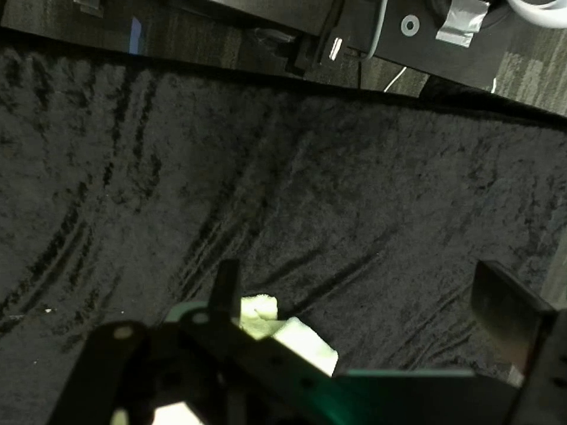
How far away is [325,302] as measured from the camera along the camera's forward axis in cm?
51.9

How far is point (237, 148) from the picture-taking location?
433 millimetres

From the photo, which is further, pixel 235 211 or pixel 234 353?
pixel 235 211

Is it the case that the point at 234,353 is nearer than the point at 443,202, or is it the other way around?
the point at 234,353

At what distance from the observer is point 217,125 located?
421 millimetres

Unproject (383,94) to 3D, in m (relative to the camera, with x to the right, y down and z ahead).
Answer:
(0.104, -0.124, 0.457)

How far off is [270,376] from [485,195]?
1.610 feet

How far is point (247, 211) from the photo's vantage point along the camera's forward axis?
45.8cm

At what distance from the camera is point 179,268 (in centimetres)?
46.6

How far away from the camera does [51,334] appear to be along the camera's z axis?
18.26 inches

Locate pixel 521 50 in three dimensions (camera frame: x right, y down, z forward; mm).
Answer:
(754, -515, 1390)

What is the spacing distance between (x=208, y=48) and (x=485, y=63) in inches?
28.75

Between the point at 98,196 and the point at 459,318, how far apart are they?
1.523 feet

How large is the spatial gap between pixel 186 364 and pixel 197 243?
35.5cm

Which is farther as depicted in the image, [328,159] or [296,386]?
[328,159]

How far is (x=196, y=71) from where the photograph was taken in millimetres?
405

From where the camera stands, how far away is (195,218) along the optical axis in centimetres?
45.0

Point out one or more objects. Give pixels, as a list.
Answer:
- pale cloth [304, 345]
